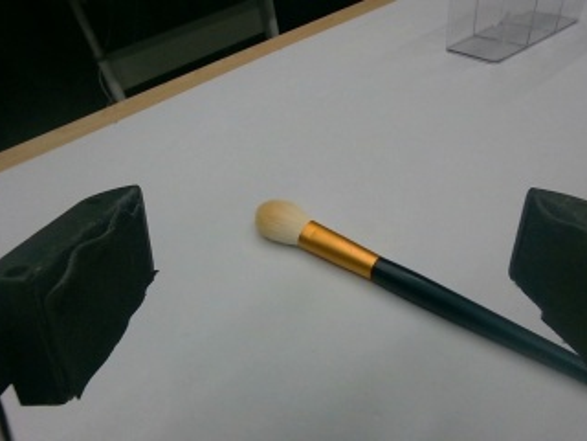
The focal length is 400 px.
Prompt: How much distance separates the camera from the brush at pixel (356, 256), in cm? A rough figure will do. Digits only.
Response: 20

Prompt: Is it the case that pixel (134, 403) is closer to the camera than pixel (430, 87)? Write 1 for yes and 0 for no.
Response: 1

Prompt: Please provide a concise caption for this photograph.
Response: Makeup brush on a white tabletop

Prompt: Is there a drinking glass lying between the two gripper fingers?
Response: No, there is no drinking glass between the gripper fingers.

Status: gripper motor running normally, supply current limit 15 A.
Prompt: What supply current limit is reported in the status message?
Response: The reported supply current limit is 15 A.

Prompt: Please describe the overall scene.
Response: A brush with pale bristles, a gold-coloured ferrule and a dark handle lies on a white surface between two dark gripper fingers. Part of a clear plastic container is visible at the upper right. Beyond the wood-coloured edge of the table, the background is dark.

Prompt: What depth would a depth sensor at the camera report for pixel (542, 366), in cm? A rough figure will do. Digits only.
Response: 15

